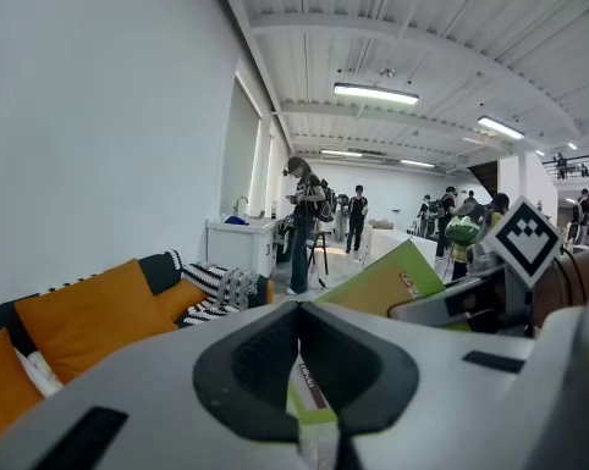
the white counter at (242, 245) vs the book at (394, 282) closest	the book
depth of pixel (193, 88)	0.95 m
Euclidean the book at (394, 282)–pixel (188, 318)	0.98 m
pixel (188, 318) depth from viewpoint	0.83 m
